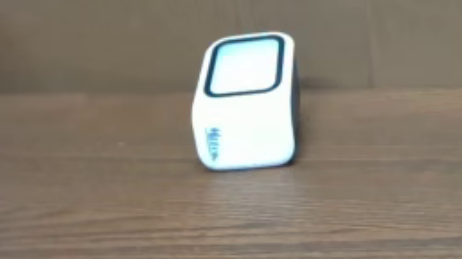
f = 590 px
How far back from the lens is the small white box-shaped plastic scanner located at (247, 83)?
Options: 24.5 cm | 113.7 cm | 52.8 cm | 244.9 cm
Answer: 52.8 cm
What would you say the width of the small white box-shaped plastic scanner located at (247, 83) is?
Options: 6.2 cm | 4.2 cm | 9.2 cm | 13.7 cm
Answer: 9.2 cm
